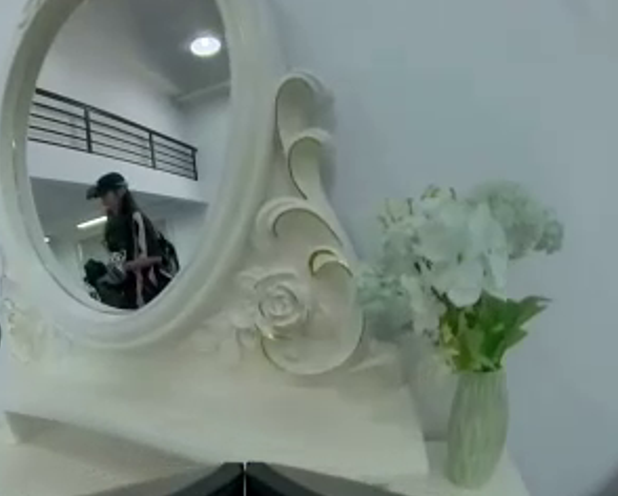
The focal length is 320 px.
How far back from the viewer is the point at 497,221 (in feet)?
0.64

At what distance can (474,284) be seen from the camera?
0.18m

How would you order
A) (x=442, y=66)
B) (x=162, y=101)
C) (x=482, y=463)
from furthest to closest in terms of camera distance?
(x=162, y=101), (x=442, y=66), (x=482, y=463)

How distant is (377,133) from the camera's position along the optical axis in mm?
336

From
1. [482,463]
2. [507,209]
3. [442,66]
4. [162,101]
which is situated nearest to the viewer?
[507,209]

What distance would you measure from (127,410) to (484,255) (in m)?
0.37

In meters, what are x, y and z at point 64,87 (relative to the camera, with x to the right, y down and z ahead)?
(-0.394, -0.294, 0.423)

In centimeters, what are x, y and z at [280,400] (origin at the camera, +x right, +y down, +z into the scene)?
(-2.6, 15.8, 30.5)

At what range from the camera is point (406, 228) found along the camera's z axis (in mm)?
233

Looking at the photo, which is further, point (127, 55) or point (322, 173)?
point (127, 55)

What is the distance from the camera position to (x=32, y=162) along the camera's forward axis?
1.442 ft

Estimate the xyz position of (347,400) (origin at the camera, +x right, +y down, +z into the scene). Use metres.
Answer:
(0.043, 0.149, 0.295)

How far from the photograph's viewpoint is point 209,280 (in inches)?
13.29

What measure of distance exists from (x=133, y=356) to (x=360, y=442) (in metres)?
0.32

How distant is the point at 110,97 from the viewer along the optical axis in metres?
0.42

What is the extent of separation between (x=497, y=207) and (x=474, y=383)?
0.492 ft

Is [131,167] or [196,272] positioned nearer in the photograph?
[196,272]

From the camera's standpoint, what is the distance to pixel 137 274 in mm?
403

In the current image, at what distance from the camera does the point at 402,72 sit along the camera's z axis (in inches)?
13.09

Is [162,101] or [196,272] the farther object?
[162,101]

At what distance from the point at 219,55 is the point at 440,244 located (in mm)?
337

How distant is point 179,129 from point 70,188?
0.751 feet

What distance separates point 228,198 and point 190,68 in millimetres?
202
